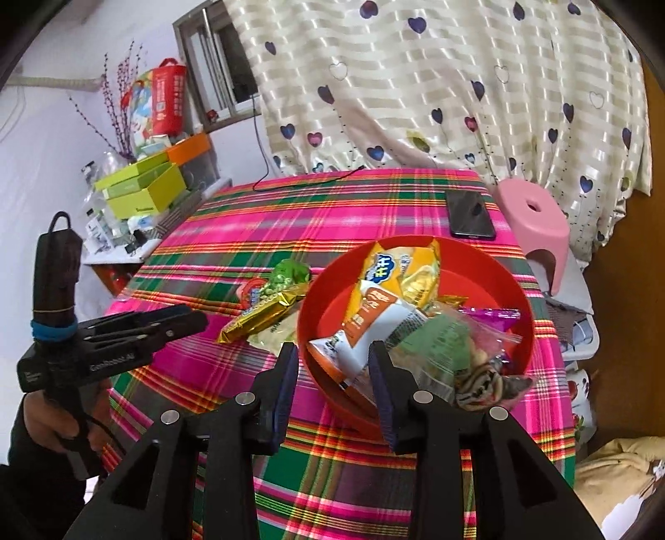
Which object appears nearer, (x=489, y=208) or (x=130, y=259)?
(x=489, y=208)

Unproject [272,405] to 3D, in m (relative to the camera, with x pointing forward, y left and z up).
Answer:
(0.075, 0.019, -0.040)

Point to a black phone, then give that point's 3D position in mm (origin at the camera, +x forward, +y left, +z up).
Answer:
(469,214), at (376, -233, 115)

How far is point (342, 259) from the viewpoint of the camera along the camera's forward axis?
275 mm

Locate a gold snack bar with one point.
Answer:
(261,313)

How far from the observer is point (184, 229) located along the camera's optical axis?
577 mm

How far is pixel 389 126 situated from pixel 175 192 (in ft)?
2.091

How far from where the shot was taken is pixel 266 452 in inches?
2.53

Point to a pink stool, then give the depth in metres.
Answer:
(536,219), 0.430 metres

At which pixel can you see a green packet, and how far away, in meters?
(287, 276), 0.298 meters

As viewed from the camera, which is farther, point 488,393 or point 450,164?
point 450,164

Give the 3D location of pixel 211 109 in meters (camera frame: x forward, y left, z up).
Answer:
(0.745, 0.471, 0.677)

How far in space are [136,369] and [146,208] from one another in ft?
1.708

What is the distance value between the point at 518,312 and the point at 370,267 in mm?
157

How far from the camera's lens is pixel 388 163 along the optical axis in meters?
0.654

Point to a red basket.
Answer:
[498, 286]

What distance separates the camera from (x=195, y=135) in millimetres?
693

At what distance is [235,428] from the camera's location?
62 millimetres

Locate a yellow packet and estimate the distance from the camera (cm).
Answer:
(395, 270), 23.1 cm

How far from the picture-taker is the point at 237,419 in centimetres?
6.6

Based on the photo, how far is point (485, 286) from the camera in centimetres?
24.7

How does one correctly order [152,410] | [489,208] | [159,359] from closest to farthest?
[152,410] < [159,359] < [489,208]

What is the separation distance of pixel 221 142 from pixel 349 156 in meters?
0.493
